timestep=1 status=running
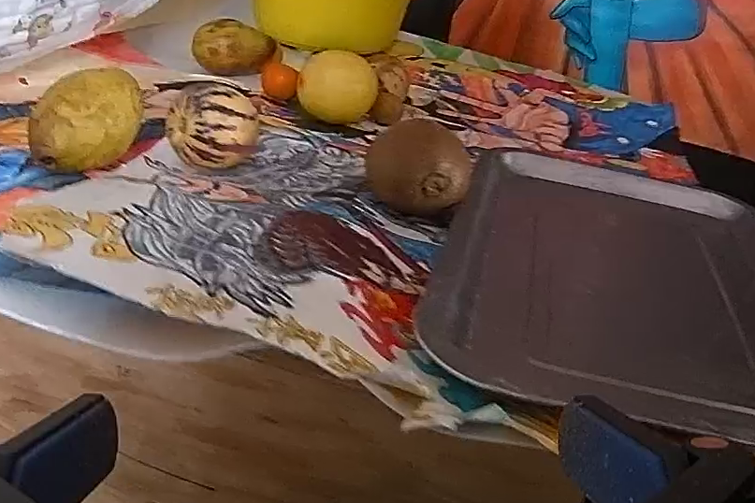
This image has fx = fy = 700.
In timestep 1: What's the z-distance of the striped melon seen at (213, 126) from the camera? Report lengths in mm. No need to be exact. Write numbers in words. Three hundred sixty millimetres
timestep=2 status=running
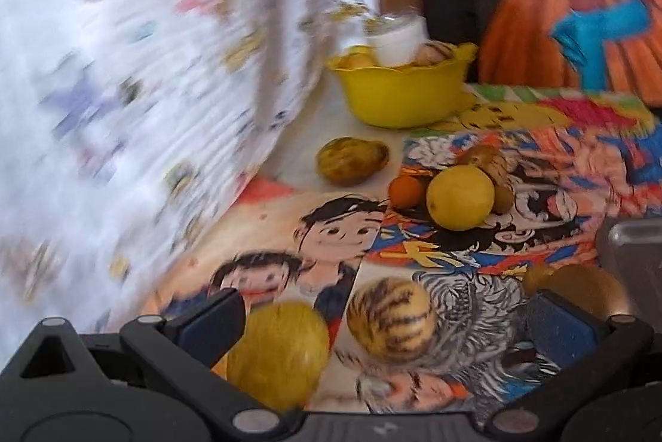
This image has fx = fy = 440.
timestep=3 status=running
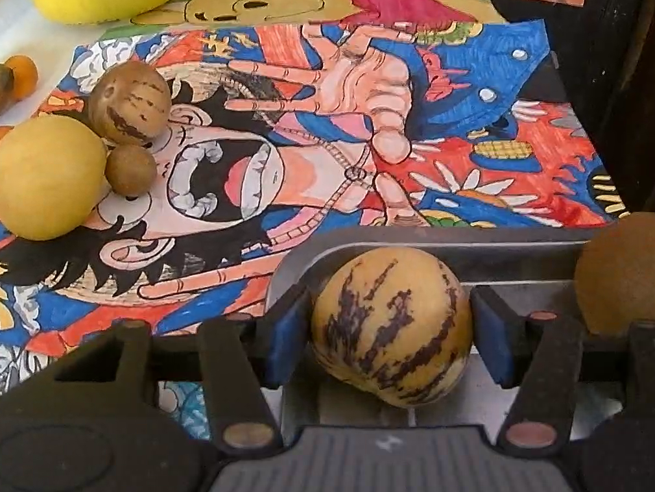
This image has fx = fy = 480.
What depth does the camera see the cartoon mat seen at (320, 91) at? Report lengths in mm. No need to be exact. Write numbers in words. Three hundred five millimetres
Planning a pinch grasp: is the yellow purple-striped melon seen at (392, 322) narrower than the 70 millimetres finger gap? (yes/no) Yes
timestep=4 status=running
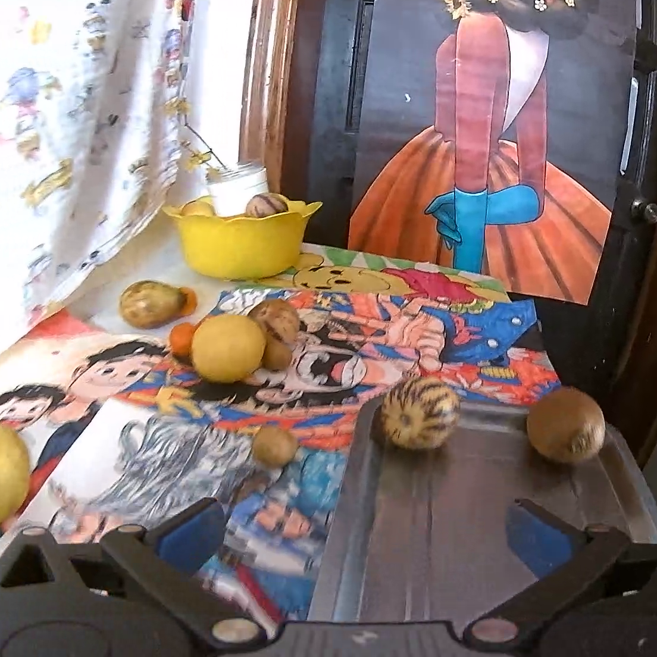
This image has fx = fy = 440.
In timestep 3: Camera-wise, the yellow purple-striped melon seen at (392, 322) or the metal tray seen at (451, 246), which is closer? The yellow purple-striped melon
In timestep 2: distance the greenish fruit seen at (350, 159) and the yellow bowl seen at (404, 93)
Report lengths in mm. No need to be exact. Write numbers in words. One hundred fifty-five millimetres
